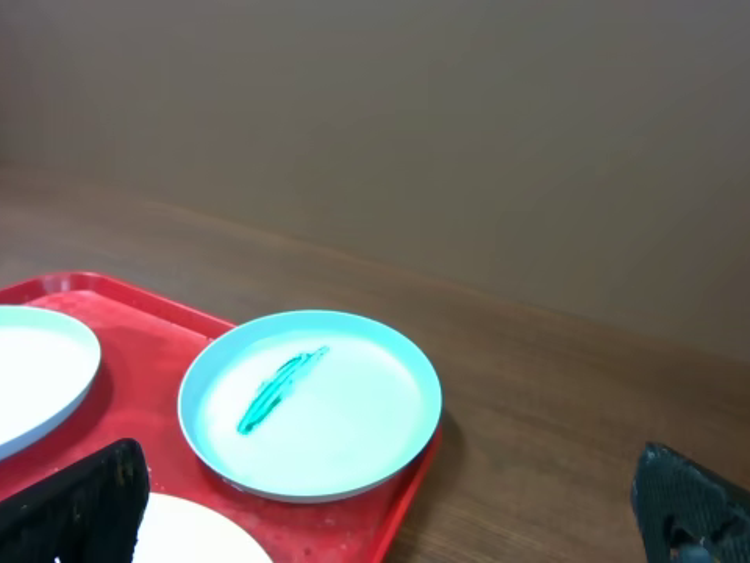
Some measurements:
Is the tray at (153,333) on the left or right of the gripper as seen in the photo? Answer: left
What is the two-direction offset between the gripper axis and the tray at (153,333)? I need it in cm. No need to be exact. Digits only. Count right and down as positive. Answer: [-21, 15]
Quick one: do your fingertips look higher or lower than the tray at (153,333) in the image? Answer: lower
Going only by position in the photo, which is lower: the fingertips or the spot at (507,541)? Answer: the spot at (507,541)
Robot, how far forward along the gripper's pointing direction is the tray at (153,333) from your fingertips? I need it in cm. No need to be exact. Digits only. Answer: 31
